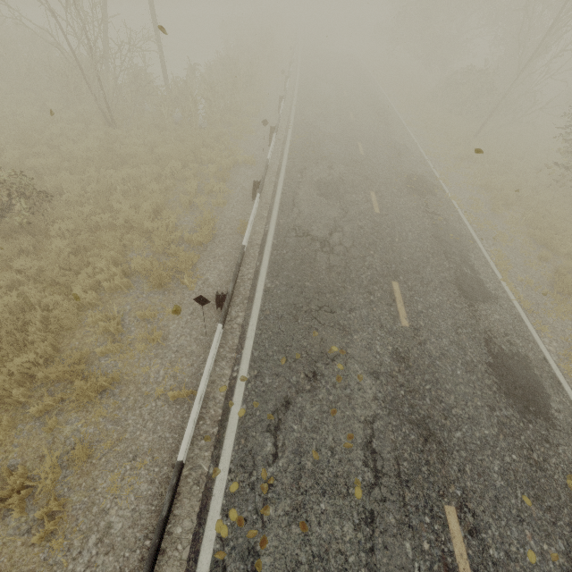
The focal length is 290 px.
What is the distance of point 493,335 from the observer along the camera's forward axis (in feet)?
23.5

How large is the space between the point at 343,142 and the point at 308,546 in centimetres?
1544

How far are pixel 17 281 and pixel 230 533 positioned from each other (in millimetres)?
7123

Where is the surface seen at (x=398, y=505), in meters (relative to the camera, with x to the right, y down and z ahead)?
(1.75, 3.43, 4.47)

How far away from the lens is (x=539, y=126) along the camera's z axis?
22.5m

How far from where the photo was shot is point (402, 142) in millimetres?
15891

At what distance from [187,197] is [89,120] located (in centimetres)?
795

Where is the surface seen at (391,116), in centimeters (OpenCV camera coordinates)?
(699, -1127, 1903)

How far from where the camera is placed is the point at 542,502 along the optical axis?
4.77 meters

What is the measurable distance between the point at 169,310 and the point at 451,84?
2678 cm

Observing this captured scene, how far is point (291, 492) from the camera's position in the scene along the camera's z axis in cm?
445

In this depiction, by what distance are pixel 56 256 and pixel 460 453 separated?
973 centimetres

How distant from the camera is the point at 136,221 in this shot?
822 centimetres

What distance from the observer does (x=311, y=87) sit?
21516 millimetres

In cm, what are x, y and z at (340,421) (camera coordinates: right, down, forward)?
(101, 248, 524)

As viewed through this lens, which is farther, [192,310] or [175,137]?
[175,137]

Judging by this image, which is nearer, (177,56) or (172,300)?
(172,300)

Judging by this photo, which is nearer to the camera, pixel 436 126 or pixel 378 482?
pixel 378 482

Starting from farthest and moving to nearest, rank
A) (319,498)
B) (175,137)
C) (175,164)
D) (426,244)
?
(175,137)
(175,164)
(426,244)
(319,498)

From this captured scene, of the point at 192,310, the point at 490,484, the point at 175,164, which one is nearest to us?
the point at 490,484

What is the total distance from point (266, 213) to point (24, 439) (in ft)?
26.4

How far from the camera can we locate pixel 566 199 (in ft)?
44.1

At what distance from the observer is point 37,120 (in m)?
12.4
